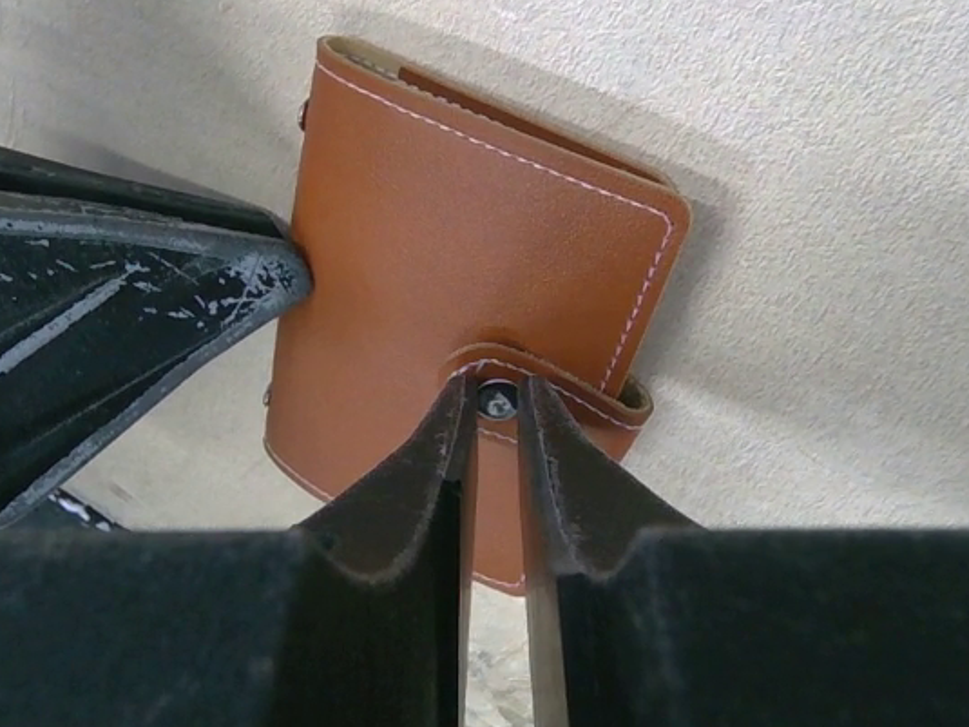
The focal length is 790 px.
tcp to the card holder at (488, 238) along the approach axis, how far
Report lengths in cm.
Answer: Depth-wise, along the approach, the card holder at (488, 238) lies in front of the fingers by 2.1 centimeters.
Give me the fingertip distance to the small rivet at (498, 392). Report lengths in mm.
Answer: The small rivet at (498, 392) lies roughly 3 millimeters from the fingertips.
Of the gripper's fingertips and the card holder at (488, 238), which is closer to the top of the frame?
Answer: The card holder at (488, 238) is nearer the top of the frame than the gripper's fingertips.
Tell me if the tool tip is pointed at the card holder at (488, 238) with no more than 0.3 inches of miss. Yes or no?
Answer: no
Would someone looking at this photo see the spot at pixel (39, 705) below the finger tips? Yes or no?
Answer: Yes.
